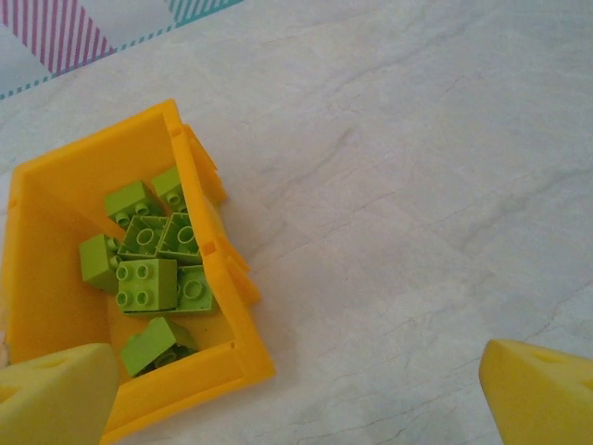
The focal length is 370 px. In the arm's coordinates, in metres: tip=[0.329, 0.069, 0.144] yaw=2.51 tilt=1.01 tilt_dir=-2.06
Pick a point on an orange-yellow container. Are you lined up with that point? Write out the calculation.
Orange-yellow container: at (56, 241)
Spot straight below the gripper: (349, 402)
Offset right in the image ~ -0.179 m
Offset up in the image ~ 0.096 m
Image right, in the arm's axes = (cos(yaw), sin(yaw)) = (cos(2.51), sin(2.51)) = (-0.807, 0.590)
Image up, in the arm's axes = (-sin(yaw), cos(yaw)) = (-0.590, -0.807)
Move = offset right * image right + offset up * image up = -0.179 * (-0.807, 0.590) + 0.096 * (-0.590, -0.807) = (0.088, -0.183) m
Target = tip + move = (0.329, 0.069) + (0.088, -0.183) = (0.417, -0.114) m
Distance to move = sqrt(0.088**2 + (-0.183)**2) = 0.203 m
Lined up (within 0.02 m)? 0.203 >= 0.02, so no
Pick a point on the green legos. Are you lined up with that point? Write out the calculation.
Green legos: at (153, 269)
Spot straight below the gripper: (349, 402)
Offset right in the image ~ -0.110 m
Offset up in the image ~ 0.074 m
Image right, in the arm's axes = (cos(yaw), sin(yaw)) = (cos(2.51), sin(2.51)) = (-0.807, 0.590)
Image up, in the arm's axes = (-sin(yaw), cos(yaw)) = (-0.590, -0.807)
Move = offset right * image right + offset up * image up = -0.110 * (-0.807, 0.590) + 0.074 * (-0.590, -0.807) = (0.045, -0.125) m
Target = tip + move = (0.329, 0.069) + (0.045, -0.125) = (0.374, -0.056) m
Distance to move = sqrt(0.045**2 + (-0.125)**2) = 0.133 m
Lined up (within 0.02 m)? 0.133 >= 0.02, so no
